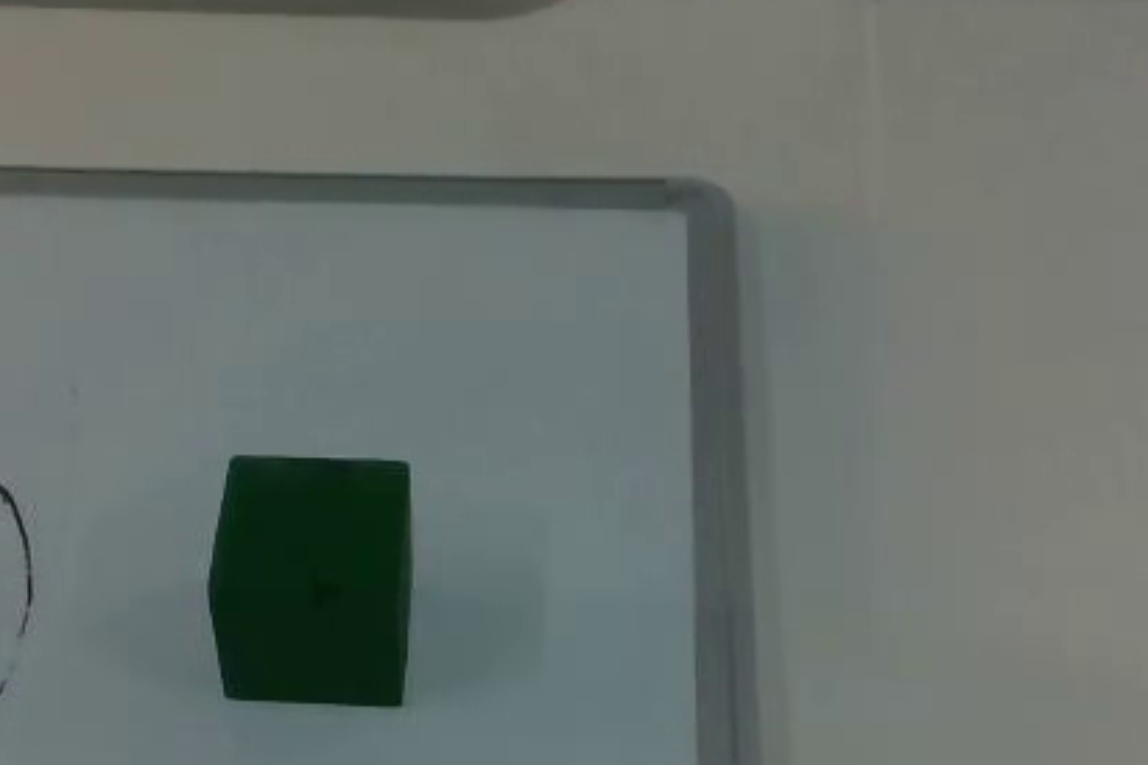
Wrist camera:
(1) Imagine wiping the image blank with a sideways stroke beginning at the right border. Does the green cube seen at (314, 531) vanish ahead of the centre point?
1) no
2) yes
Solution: 1)
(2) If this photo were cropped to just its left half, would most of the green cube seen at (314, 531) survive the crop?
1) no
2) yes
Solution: 2)
